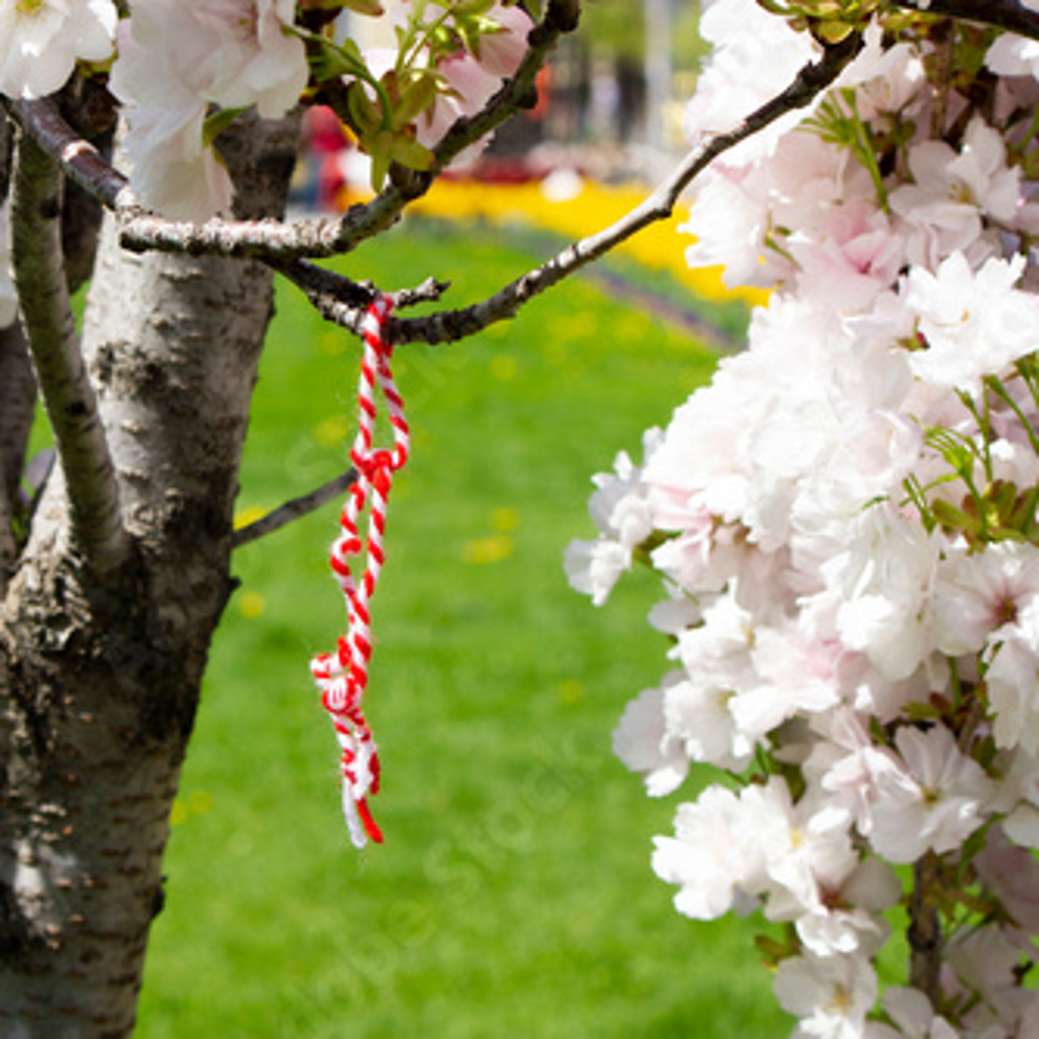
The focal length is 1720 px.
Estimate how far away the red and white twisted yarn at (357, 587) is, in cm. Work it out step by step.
Edges: (388, 298), (349, 838)
True size ~ 31.9 cm
Apparent size = sqrt((388 - 349)**2 + (838 - 298)**2) = 541 px
Distance = focal length * true size / apparent size = 1720 * 31.9 / 541 = 101.4 cm
